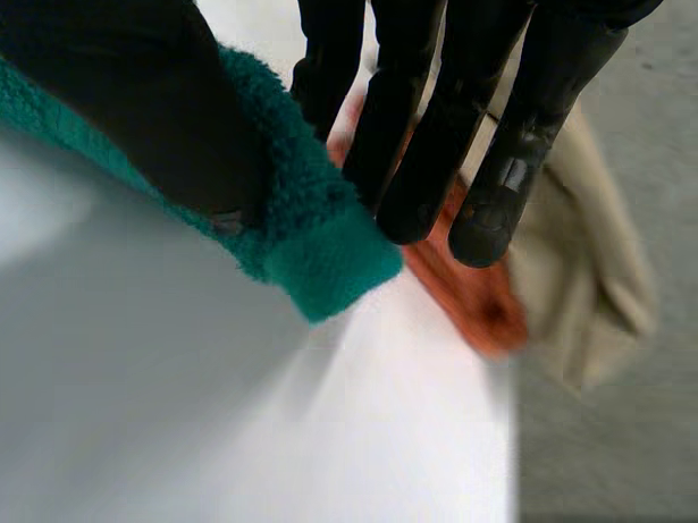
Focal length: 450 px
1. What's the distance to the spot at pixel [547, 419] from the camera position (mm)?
approx. 942 millimeters
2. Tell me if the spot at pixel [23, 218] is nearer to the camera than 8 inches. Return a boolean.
true
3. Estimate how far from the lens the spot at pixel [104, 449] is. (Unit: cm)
approx. 14.1 centimeters
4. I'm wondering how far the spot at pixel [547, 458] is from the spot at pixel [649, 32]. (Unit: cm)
approx. 86.0 centimeters
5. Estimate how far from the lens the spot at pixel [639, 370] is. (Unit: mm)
approx. 811 millimeters
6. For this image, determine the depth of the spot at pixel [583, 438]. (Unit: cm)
approx. 94.0 centimeters
